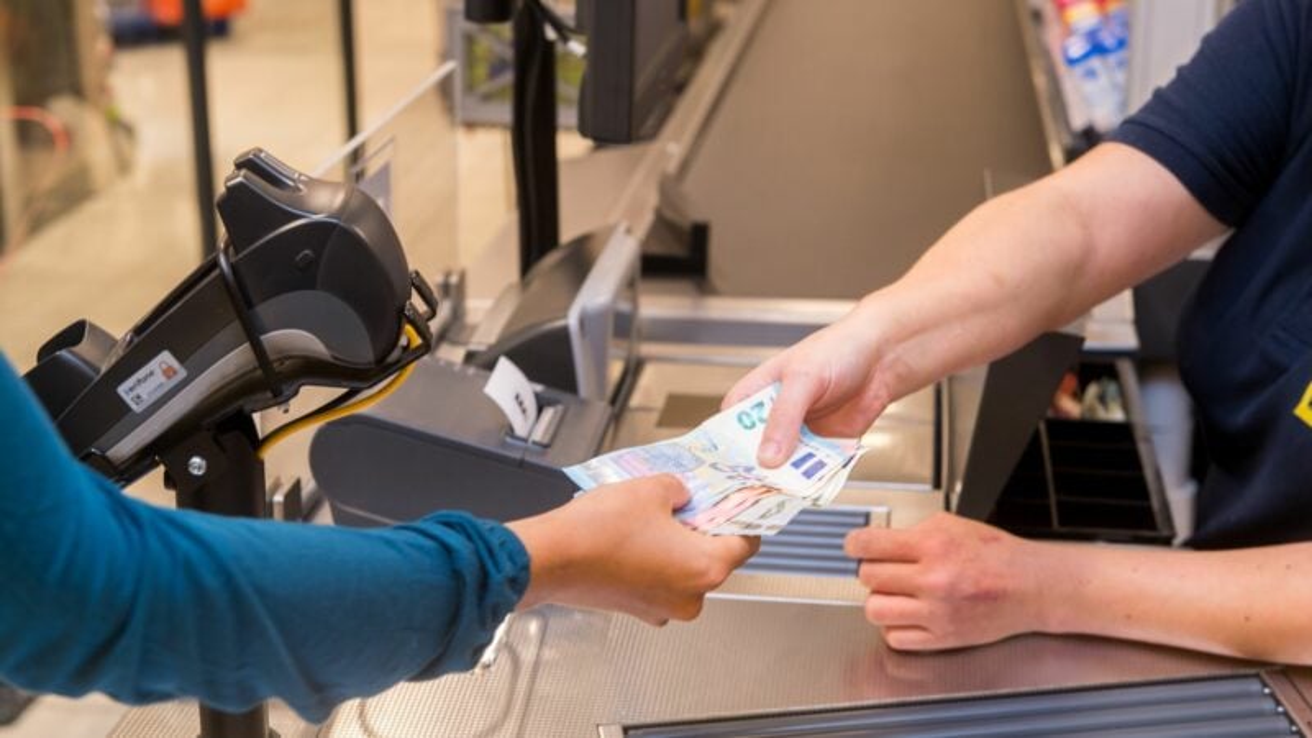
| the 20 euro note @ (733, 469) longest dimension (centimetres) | 15 |
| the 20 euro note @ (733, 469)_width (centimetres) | 7 |
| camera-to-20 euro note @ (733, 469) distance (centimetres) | 132 |
